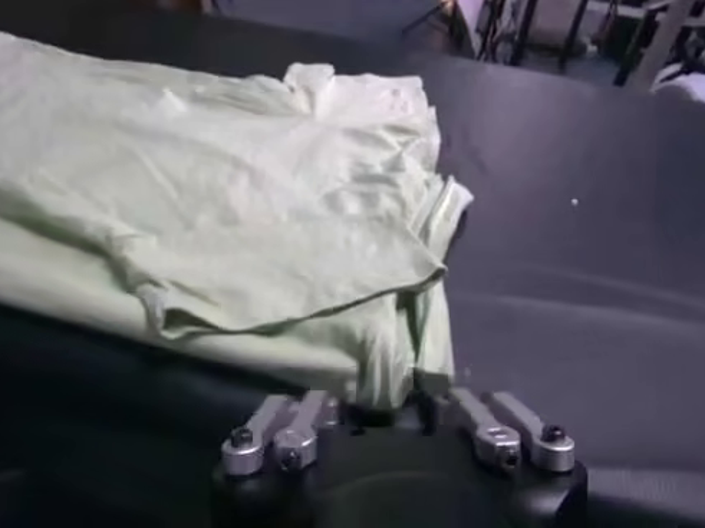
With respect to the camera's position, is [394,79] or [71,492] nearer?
[71,492]

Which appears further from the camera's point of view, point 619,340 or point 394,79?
point 394,79

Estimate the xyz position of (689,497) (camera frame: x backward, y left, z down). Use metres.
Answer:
(-0.223, -0.163, 0.112)

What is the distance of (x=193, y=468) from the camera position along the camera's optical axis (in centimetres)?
22.9

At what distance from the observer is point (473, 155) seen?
0.458 m

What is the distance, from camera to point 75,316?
0.263 m

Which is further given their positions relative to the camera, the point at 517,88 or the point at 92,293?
the point at 517,88

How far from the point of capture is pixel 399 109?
0.501 m

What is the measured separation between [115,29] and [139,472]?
60.4 centimetres

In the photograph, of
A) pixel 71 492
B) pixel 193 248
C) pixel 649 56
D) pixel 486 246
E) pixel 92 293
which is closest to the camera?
pixel 71 492

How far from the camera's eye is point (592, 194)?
0.425 m

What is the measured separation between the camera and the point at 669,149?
20.02 inches

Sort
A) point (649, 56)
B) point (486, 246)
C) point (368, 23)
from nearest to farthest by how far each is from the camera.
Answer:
1. point (486, 246)
2. point (649, 56)
3. point (368, 23)

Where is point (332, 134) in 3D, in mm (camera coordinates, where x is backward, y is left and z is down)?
(-437, 18, -119)

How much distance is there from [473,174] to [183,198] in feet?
0.822

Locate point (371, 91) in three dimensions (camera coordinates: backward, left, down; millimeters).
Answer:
(-530, -21, -192)

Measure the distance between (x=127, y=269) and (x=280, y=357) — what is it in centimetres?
10.9

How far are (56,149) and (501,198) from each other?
0.366m

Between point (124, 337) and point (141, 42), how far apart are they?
0.482 meters

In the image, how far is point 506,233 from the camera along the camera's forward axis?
369mm

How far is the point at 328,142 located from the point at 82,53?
0.347 m

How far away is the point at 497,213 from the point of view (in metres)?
0.389

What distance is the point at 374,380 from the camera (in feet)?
0.844
